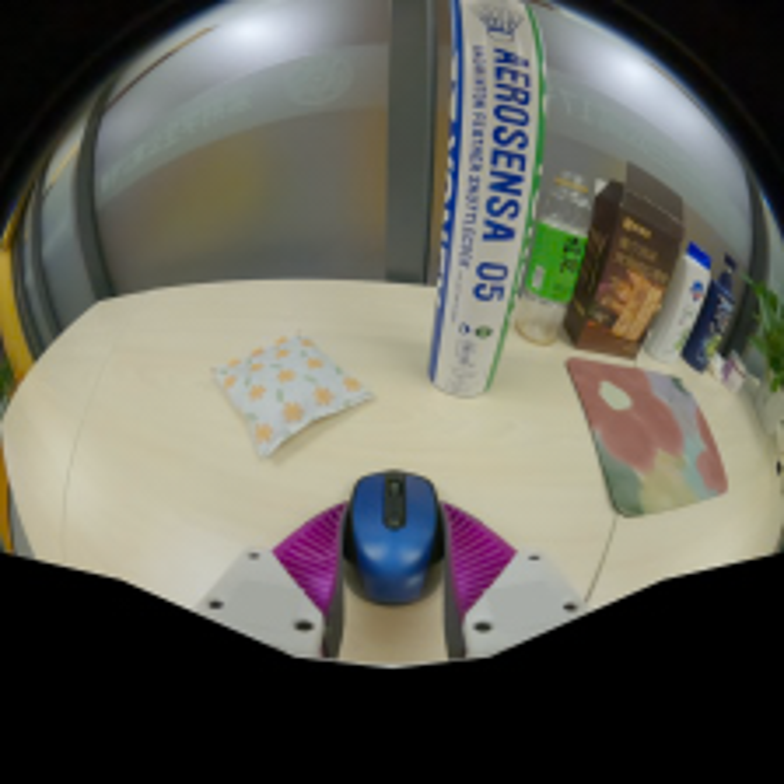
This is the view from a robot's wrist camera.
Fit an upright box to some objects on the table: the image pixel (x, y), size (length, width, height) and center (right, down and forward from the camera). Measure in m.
1. floral fabric pouch: [285, 386], [0.114, 0.100, 0.028], [-0.096, -0.004, 0.261] m

